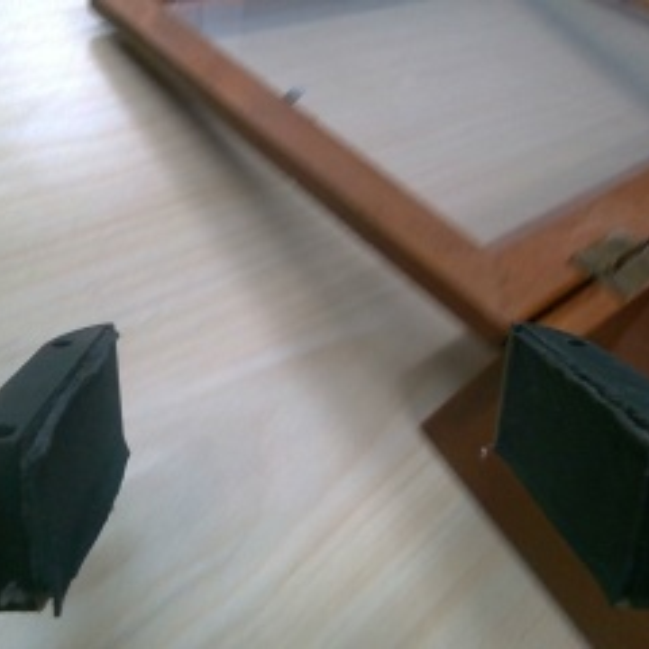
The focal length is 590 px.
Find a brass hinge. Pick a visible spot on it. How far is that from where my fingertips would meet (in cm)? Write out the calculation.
Where the fingertips would meet: at (304, 363), depth: about 11.4 cm
Brass hinge: at (623, 260), depth: about 14.2 cm
Ahead = object depth - fingertip depth = 14.2 - 11.4 = 2.8 cm
Right of the fingertips: about 8.0 cm
Down from the fingertips: about -2.3 cm
Distance = sqrt(ahead^2 + right^2 + down^2) = sqrt(2.8^2 + 8.0^2 + (-2.3)^2) = 8.8 cm
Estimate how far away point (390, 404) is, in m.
0.17
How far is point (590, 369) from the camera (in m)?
0.08
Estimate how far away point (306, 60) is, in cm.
24.9
